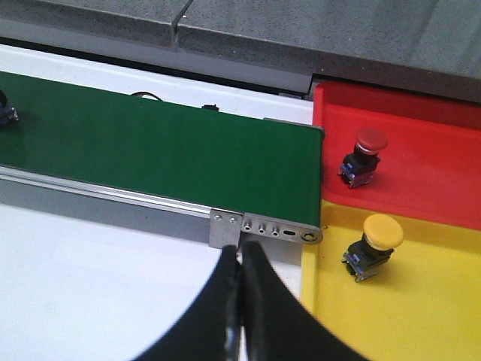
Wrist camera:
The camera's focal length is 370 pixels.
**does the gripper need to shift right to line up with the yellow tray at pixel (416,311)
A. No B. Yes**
B.

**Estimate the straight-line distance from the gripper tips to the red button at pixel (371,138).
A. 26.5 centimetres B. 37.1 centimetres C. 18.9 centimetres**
B.

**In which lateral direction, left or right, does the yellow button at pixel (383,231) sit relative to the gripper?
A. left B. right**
B.

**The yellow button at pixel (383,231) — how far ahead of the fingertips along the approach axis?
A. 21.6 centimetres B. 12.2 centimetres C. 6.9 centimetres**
A.

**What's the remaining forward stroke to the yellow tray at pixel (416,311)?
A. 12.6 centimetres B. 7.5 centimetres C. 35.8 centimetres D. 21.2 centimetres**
D.

